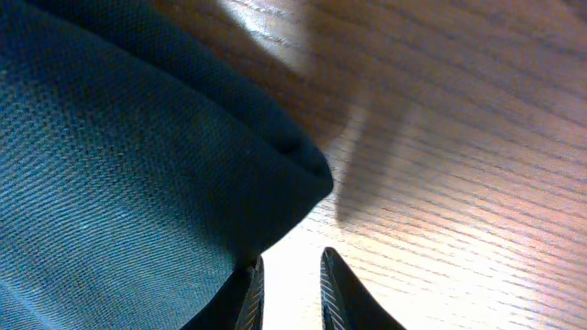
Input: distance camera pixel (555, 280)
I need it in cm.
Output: 11.5 cm
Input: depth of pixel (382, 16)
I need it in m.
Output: 0.071 m
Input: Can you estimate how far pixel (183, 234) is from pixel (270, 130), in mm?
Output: 34 mm
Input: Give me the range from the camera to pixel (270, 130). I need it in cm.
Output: 7.8 cm
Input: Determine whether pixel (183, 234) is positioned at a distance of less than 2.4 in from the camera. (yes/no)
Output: No
